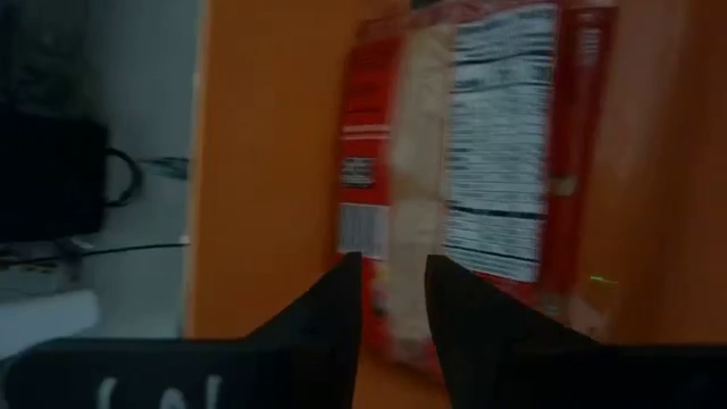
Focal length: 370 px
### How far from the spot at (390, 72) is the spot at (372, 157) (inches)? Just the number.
1.6

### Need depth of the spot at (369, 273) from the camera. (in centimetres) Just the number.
18.3

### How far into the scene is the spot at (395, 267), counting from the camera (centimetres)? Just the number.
17.5

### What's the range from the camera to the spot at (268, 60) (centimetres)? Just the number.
15.6

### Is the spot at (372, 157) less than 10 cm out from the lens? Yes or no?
no

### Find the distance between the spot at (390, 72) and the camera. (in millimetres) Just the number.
175

